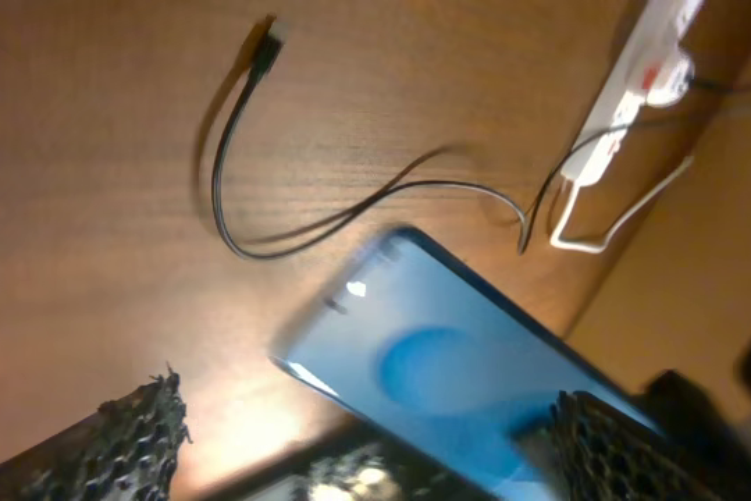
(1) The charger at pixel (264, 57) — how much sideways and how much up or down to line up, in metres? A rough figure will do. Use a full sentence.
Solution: Lining up the fingers on the charger at pixel (264, 57) means moving them 0.06 m left and 0.06 m up.
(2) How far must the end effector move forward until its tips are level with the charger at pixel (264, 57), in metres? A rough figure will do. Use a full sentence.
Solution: The forward distance from the fingertips along the approach axis to the charger at pixel (264, 57) is 0.18 m.
